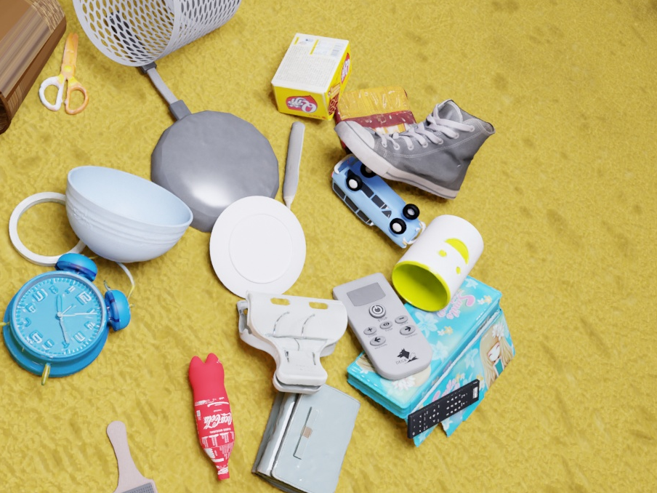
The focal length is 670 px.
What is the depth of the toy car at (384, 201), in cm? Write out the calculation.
Edge pixels: (333, 168), (417, 236)
Actual size ≈ 15.0 cm
Size in the image = √((417 − 333)² + (236 − 168)²) = 108 px
Distance from the camera = focal length × actual size ÷ size in the image = 670 × 15.0 ÷ 108 = 93.1 cm
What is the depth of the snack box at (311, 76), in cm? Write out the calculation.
Edge pixels: (311, 34), (311, 118)
Actual size ≈ 12.0 cm
Size in the image = 118 − 34 = 84 px
Distance from the camera = focal length × actual size ÷ size in the image = 670 × 12.0 ÷ 84 = 95.7 cm
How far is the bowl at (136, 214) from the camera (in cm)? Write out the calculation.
Edge pixels: (66, 176), (190, 224)
Actual size ≈ 15.7 cm
Size in the image = √((190 − 66)² + (224 − 176)²) = 133 px
Distance from the camera = focal length × actual size ÷ size in the image = 670 × 15.7 ÷ 133 = 79.1 cm
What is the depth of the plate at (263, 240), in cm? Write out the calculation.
Edge pixels: (245, 197), (244, 297)
Actual size ≈ 12.9 cm
Size in the image = √((245 − 244)² + (297 − 197)²) = 100 px
Distance from the camera = focal length × actual size ÷ size in the image = 670 × 12.9 ÷ 100 = 86.4 cm
